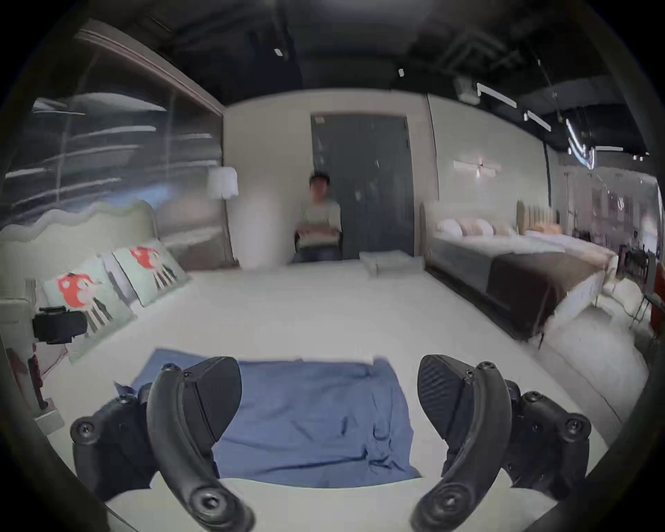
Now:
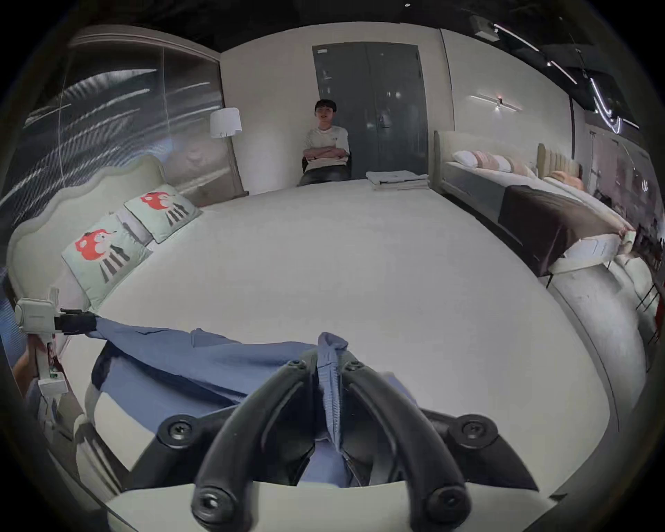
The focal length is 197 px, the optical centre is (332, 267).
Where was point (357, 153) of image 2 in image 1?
[347, 226]
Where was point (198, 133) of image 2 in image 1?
[195, 186]
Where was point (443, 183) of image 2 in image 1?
[429, 256]
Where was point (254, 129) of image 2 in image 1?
[249, 191]
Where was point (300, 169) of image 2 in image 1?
[291, 242]
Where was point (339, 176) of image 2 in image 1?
[331, 255]
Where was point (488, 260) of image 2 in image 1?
[490, 358]
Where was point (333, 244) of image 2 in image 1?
[338, 352]
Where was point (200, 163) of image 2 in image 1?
[193, 220]
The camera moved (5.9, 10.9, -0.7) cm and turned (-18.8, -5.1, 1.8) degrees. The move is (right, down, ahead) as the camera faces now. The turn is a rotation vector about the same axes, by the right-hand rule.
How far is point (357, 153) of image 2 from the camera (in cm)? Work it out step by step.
Same point in image 1: (347, 226)
Lens distortion: too large to triangulate
Estimated depth: about 239.2 cm
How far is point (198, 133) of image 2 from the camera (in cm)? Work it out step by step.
Same point in image 1: (195, 186)
Lens distortion: too large to triangulate
Estimated depth: about 160.0 cm
